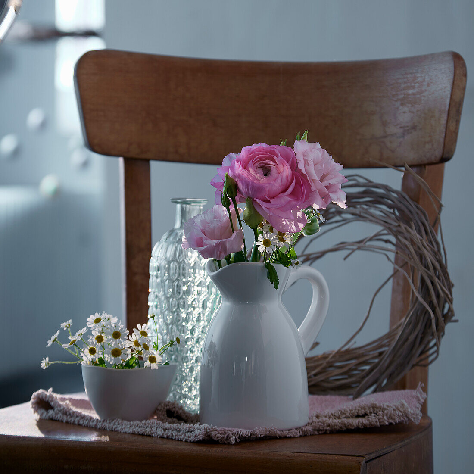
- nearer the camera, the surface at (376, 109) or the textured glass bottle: the textured glass bottle
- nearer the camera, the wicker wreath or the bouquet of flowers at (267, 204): the bouquet of flowers
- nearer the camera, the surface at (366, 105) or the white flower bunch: the white flower bunch
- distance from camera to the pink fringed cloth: 74.1 centimetres
